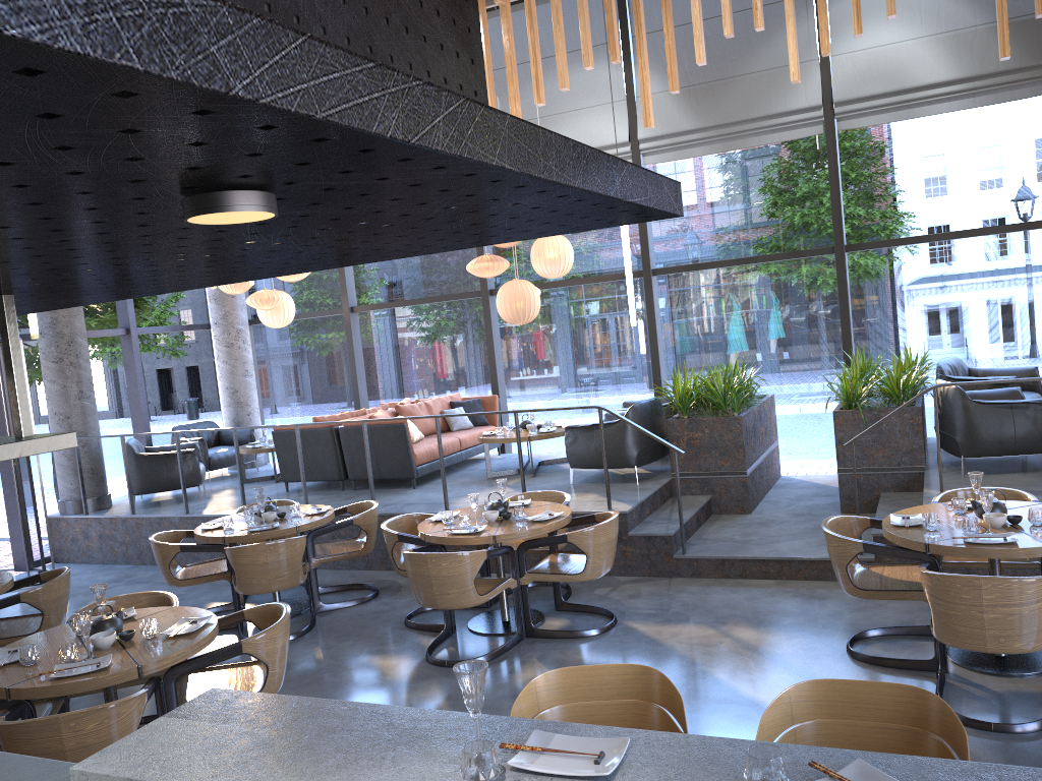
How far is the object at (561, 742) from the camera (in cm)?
205.2
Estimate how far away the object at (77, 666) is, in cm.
405.6
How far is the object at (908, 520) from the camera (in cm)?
509.5
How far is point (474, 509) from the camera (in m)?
6.142
